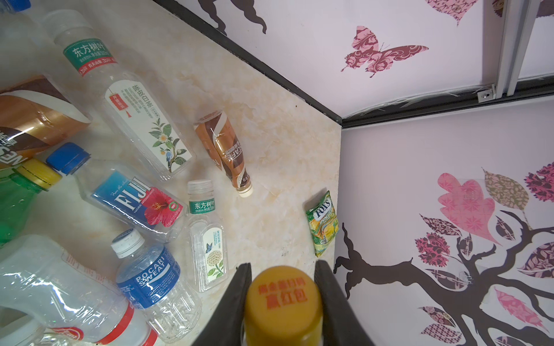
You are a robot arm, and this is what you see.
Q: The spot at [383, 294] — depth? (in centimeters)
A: 62 centimeters.
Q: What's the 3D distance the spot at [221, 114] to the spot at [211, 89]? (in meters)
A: 0.09 meters.
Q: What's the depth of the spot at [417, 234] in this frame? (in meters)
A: 0.58 meters.
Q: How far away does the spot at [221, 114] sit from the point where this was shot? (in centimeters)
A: 32 centimeters.
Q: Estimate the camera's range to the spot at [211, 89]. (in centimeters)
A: 38 centimeters.
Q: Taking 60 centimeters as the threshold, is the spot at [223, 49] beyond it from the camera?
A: Nope.
